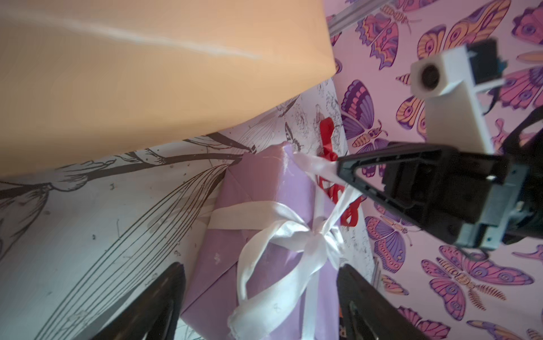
the large peach-tan paper-wrapped box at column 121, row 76 camera range: 5.0 centimetres
the large peach-tan paper-wrapped box offset from gripper (L/R): 3.7 centimetres left
measured fingertip distance to the pale ribbon: 2.3 centimetres
